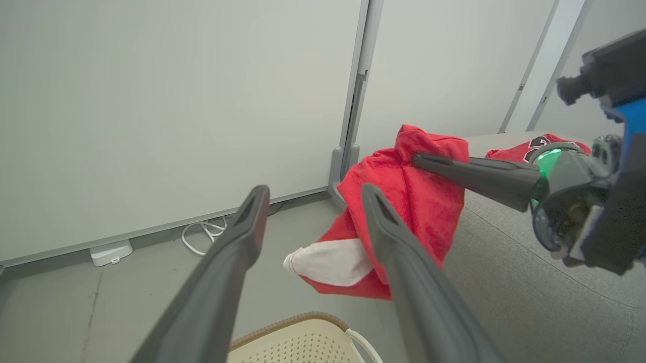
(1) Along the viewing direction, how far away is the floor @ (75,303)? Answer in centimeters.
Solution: 54.2 cm
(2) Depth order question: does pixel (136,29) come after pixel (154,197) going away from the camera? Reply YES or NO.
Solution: NO
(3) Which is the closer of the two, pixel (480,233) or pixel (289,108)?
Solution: pixel (480,233)
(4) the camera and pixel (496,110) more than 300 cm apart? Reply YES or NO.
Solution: NO
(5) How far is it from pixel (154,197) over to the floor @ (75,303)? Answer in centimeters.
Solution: 29.6 cm
